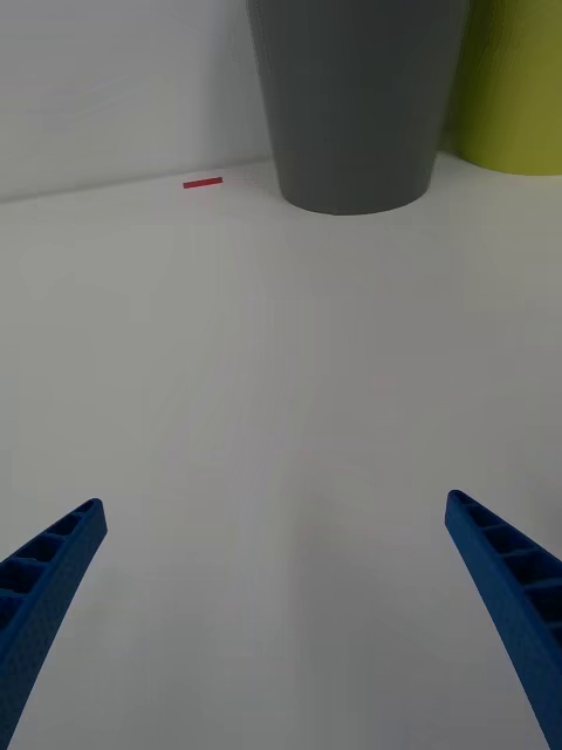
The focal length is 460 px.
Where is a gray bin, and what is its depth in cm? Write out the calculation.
Position in the image: (345, 106)
Endpoints: (266, 107), (445, 107)
Span in pixels = 445 - 266 = 179 px
Real span ~ 15.7 cm
Depth = focal length * real span / span in pixels = 460 * 15.7 / 179 = 40.3 cm
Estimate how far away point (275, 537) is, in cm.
19.6
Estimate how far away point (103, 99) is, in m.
0.493
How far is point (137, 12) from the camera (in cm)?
44.7
